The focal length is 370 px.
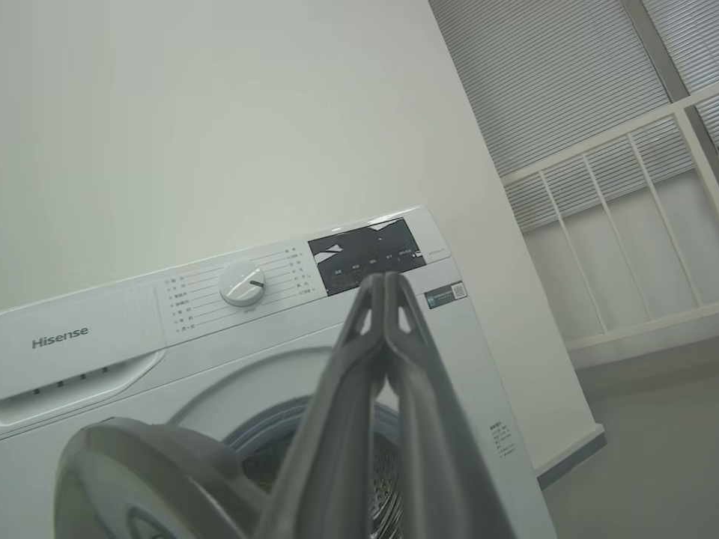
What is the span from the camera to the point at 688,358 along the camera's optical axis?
4.746 ft

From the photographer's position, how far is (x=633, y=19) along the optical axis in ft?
4.416

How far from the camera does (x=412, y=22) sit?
1.273 m

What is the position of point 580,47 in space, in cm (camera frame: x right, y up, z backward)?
(97.2, 98.9, -147.8)

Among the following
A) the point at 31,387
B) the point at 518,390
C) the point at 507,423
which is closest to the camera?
the point at 31,387

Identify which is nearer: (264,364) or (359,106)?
(264,364)

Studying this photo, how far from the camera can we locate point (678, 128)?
4.381ft

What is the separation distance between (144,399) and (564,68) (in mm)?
1914

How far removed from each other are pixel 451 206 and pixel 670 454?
1.002 m

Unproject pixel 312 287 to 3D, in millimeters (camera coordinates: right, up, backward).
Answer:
(-62, -24, -499)

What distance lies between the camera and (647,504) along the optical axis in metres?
0.845

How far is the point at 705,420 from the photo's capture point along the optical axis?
1.038 metres

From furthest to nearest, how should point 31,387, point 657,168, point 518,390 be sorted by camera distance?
1. point 657,168
2. point 518,390
3. point 31,387

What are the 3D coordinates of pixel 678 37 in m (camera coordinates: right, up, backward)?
(1.283, 0.941, -1.270)

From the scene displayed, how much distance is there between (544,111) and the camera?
160.5 centimetres

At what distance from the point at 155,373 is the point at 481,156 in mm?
1178

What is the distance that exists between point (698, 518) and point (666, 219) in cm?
118.3

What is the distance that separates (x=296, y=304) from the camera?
1.601 feet

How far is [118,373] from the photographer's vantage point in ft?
1.414

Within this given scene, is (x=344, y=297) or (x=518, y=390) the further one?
(x=518, y=390)

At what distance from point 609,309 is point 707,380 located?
480 mm

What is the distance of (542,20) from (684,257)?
124.6 cm
